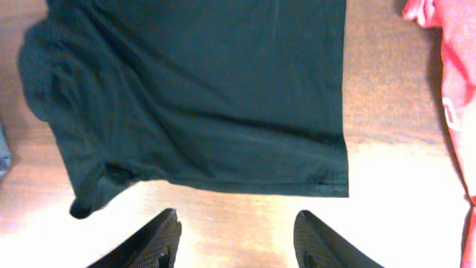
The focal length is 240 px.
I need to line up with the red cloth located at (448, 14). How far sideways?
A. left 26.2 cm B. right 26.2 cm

B

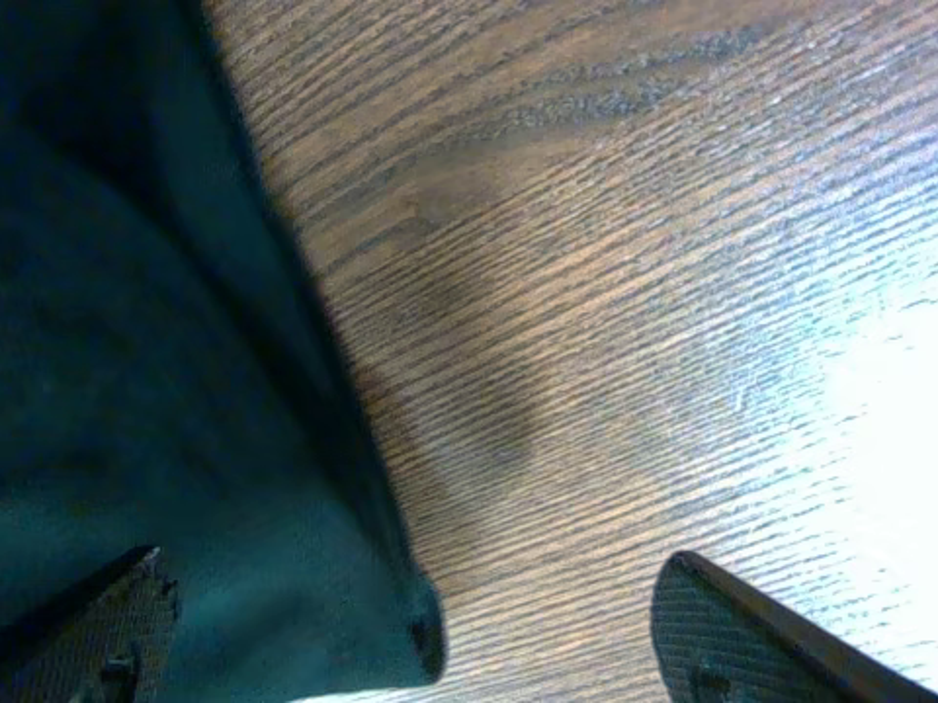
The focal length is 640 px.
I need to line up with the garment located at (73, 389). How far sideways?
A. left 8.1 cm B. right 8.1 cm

A

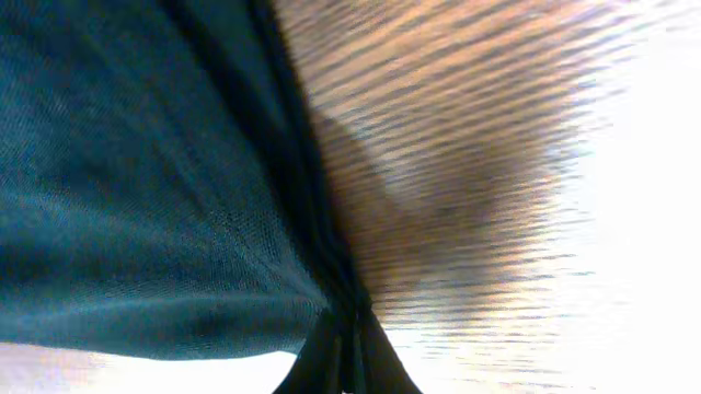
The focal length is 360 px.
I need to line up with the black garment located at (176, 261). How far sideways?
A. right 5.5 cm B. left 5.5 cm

B

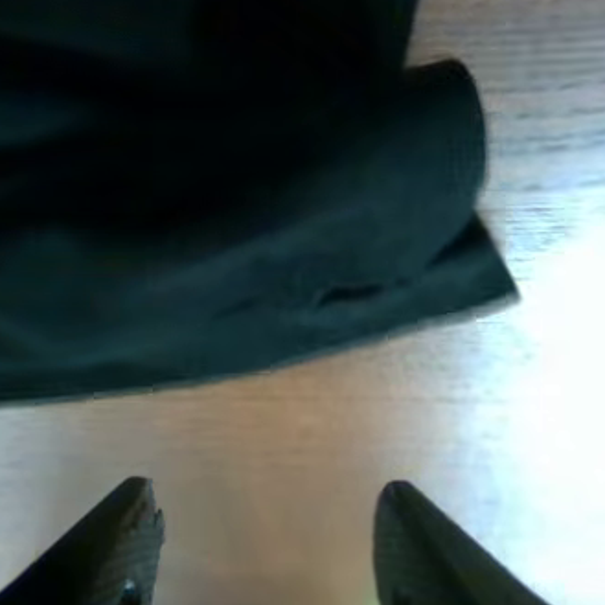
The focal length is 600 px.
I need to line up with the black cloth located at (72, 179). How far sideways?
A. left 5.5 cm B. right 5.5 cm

A

